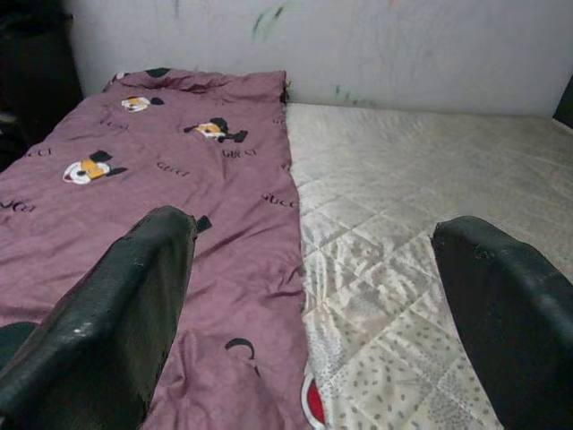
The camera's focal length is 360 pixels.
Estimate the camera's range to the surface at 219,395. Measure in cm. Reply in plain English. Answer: 38.3 centimetres from the camera.
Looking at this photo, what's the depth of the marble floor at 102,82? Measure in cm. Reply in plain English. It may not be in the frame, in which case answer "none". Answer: none
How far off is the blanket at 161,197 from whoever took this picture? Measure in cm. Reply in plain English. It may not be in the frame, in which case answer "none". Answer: It's 77.4 centimetres away.
